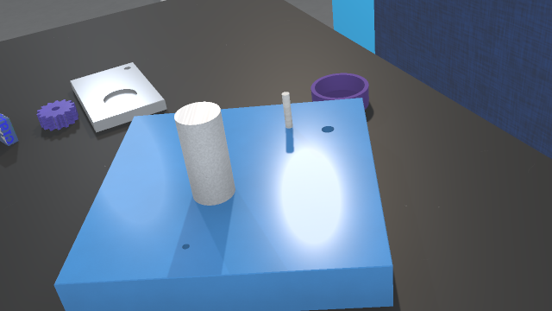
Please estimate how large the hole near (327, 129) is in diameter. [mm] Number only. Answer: 10
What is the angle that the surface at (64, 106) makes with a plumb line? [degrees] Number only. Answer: 90
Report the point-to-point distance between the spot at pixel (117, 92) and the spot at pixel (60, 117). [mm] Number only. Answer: 67
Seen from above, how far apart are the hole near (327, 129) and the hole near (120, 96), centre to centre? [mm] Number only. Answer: 248
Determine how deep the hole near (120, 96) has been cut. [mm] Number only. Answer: 3
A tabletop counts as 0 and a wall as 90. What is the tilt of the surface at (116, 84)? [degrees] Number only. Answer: 0
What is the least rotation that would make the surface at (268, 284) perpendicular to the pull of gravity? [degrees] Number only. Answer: 90
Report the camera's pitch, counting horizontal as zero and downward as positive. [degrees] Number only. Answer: 33
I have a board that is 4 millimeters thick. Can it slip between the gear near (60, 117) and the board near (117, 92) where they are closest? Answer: yep
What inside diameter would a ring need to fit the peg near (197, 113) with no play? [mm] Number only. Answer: 30
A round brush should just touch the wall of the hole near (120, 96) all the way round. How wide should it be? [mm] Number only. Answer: 34
